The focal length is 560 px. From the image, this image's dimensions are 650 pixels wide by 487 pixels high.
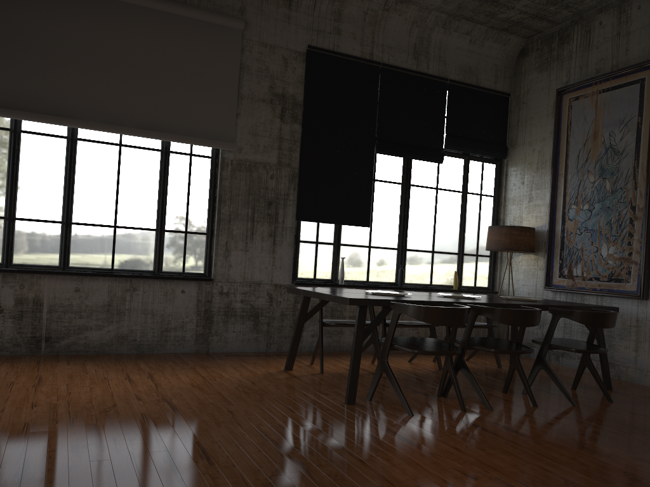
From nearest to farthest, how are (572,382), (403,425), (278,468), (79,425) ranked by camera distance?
(278,468) → (79,425) → (403,425) → (572,382)

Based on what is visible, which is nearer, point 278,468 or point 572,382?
point 278,468

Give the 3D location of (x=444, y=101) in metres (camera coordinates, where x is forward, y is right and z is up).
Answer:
(9.10, 1.92, 2.60)

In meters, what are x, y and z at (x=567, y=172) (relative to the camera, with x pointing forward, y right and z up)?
(8.43, 3.64, 1.33)

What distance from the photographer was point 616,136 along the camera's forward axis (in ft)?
25.3

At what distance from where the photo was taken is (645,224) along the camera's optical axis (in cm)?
719

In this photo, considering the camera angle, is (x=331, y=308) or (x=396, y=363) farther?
(x=331, y=308)

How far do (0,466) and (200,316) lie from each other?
4234 millimetres

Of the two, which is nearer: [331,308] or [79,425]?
[79,425]

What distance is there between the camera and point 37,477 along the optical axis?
3.18 meters

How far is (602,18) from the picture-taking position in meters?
8.11

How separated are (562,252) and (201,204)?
5.33m

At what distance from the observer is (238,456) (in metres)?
3.72

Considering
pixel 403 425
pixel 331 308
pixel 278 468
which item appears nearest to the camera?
pixel 278 468

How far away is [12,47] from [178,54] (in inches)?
74.1

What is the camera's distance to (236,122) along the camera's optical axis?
25.1ft

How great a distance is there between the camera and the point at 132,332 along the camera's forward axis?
714 cm

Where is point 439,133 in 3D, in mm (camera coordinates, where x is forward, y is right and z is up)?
(9077, 1849, 2070)

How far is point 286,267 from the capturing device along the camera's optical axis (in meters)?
8.00

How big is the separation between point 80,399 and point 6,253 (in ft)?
8.80

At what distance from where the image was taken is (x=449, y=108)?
30.0 feet

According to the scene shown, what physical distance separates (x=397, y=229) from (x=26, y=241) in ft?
17.1

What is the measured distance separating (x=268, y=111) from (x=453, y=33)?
345cm
